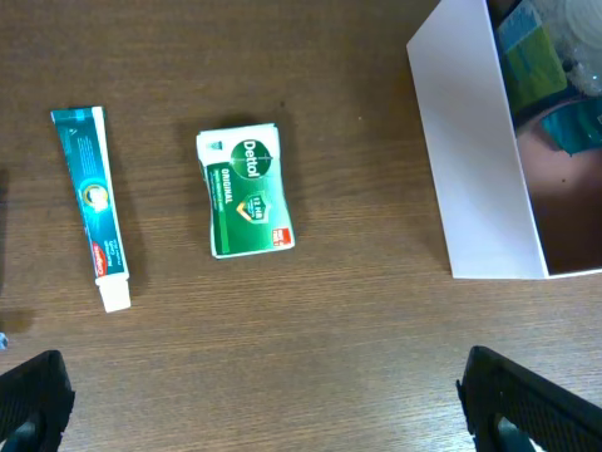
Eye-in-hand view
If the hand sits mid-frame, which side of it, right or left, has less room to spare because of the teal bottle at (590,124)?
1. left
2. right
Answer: 2.
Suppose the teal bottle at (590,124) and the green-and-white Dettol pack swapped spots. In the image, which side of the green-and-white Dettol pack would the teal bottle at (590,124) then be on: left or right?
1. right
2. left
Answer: 2.
